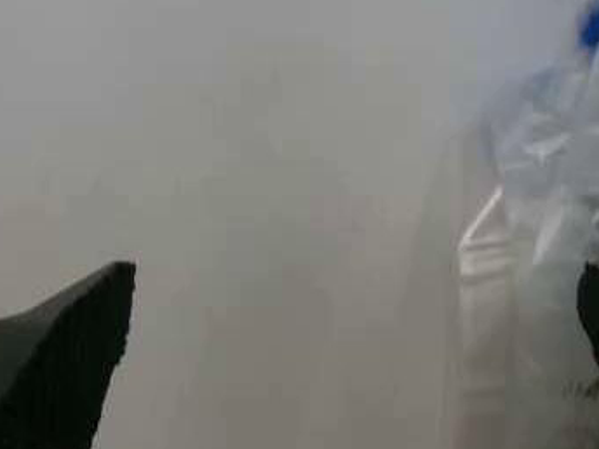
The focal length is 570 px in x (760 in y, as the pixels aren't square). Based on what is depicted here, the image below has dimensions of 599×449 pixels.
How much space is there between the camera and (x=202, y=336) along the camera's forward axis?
18.23 inches

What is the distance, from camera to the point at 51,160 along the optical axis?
44.5 cm

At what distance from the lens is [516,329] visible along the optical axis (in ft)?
1.25

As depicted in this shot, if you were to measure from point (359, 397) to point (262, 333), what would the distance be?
92 mm

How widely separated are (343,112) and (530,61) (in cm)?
14.7

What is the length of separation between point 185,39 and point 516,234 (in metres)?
0.26

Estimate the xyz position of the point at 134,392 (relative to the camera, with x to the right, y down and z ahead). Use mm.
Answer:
(-137, 106, 467)

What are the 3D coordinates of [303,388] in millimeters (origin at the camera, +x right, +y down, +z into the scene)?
(4, 104, 470)

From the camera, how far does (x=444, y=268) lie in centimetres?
45.9

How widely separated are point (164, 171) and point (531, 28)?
0.29 metres

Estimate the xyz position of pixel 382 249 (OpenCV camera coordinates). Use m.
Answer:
(0.067, 0.016, 0.457)

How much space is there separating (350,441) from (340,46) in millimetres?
244

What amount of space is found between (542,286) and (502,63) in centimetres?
13.8

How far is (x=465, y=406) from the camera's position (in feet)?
1.25

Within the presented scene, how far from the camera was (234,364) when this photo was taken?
1.531ft

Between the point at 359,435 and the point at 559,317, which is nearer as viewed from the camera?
the point at 559,317

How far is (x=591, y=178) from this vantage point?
0.39 m

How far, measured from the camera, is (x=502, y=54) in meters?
0.44

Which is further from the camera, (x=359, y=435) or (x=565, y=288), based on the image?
(x=359, y=435)

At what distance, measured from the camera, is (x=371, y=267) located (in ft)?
1.51
